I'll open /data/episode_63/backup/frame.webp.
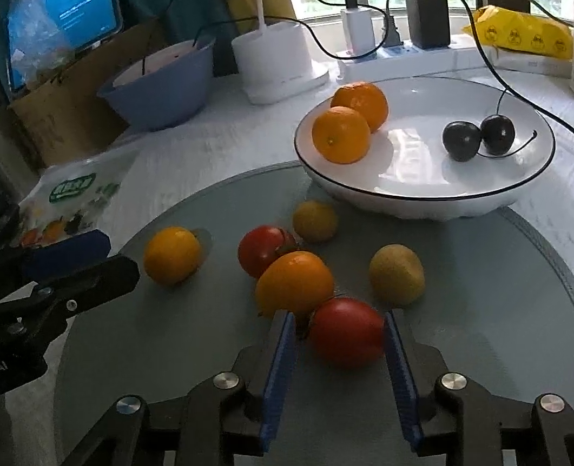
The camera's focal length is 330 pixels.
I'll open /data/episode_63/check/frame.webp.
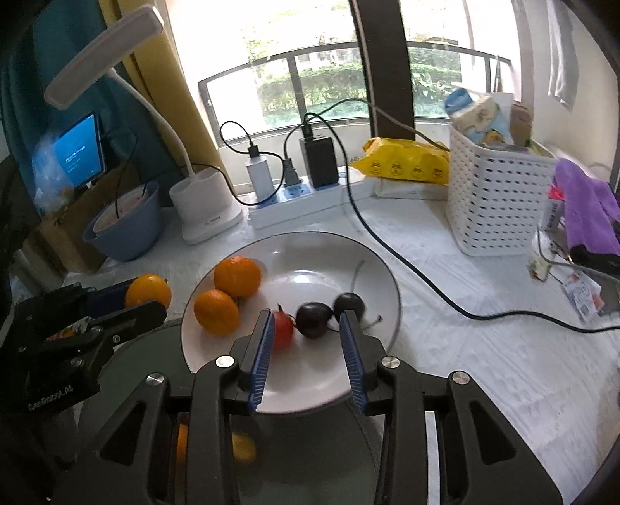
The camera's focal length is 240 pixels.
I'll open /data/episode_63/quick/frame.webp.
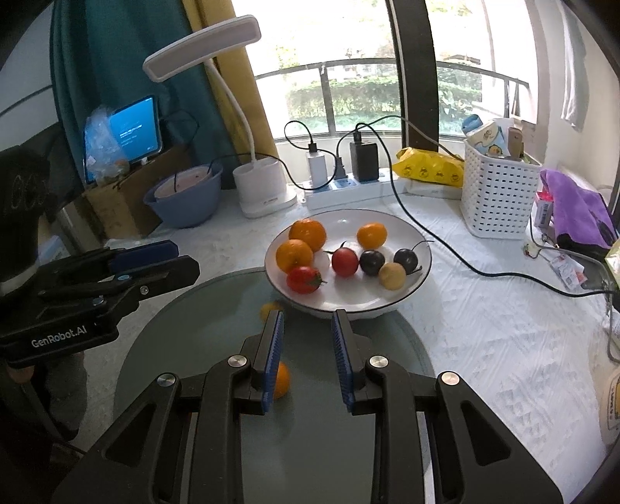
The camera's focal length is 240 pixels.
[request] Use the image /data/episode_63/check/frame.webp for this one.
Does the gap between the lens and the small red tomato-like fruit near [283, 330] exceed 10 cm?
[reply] Yes.
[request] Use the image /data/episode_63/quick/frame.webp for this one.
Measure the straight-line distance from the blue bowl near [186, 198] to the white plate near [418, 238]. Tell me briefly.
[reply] ~34.6 cm
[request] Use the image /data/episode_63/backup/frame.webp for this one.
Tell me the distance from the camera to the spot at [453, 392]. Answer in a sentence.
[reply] Its depth is about 6.7 cm.
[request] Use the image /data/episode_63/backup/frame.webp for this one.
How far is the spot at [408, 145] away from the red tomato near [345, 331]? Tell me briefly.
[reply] Looks like 15.7 cm.
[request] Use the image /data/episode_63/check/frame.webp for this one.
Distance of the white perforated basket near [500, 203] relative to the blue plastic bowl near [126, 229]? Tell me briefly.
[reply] Around 44.7 cm.
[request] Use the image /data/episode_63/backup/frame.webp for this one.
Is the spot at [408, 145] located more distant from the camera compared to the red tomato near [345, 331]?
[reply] Yes.
